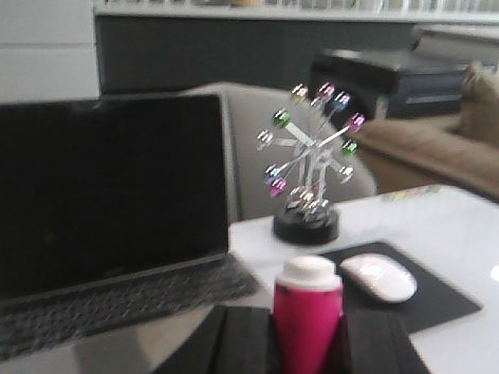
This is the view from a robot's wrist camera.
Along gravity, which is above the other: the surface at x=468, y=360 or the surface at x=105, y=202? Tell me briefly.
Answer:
The surface at x=105, y=202 is higher.
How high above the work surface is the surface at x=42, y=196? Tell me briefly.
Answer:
It's 11.2 cm up.
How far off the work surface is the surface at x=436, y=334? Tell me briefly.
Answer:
It's 0.0 cm up.
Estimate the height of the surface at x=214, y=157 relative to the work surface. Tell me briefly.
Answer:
It's 13.4 cm up.
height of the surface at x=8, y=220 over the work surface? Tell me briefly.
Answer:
It's 9.1 cm up.
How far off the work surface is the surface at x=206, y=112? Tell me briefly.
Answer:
Its height is 19.1 cm.
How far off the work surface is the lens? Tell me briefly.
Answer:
It's 34.0 cm up.
